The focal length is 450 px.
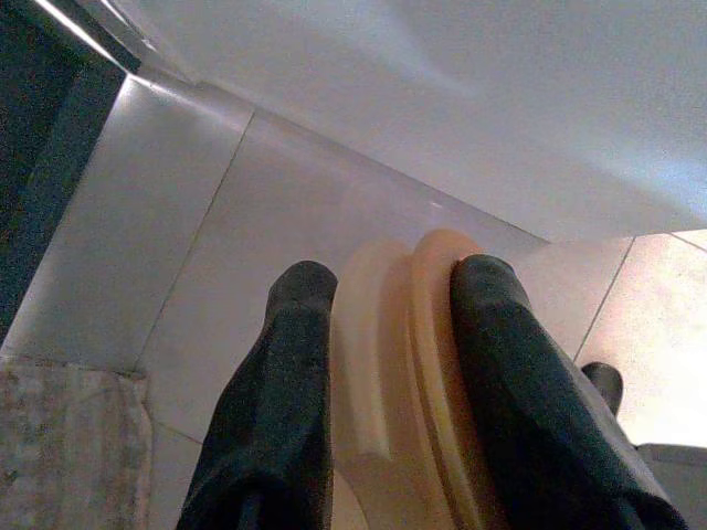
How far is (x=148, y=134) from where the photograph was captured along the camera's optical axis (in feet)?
2.17

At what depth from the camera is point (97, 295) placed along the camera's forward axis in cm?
66.5

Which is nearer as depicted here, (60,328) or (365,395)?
(365,395)

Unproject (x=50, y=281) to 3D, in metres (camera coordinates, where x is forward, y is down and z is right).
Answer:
(0.665, 0.025, -0.458)

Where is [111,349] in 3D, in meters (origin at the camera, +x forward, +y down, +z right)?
(0.663, 0.127, -0.366)

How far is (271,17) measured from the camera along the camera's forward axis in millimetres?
311

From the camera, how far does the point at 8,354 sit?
0.66 m

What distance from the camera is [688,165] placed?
0.796 feet

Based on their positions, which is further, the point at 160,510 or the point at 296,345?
the point at 160,510

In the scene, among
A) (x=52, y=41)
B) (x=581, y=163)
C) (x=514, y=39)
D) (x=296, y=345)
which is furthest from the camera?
(x=52, y=41)

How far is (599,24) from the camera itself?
0.17m

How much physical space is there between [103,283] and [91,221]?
0.09 metres

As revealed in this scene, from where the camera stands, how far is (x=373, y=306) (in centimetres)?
8.0

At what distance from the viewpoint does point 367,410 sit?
67 millimetres

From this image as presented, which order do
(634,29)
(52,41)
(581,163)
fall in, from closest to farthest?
(634,29)
(581,163)
(52,41)

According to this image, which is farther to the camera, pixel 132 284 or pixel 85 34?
pixel 132 284

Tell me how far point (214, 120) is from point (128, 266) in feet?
0.82

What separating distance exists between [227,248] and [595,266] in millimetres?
533

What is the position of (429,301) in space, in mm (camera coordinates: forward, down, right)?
(83, 7, 13)

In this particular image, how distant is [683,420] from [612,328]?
16.3 centimetres

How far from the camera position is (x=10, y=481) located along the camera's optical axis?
2.172 feet

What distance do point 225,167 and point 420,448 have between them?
65.2 centimetres

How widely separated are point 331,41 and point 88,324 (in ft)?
1.90
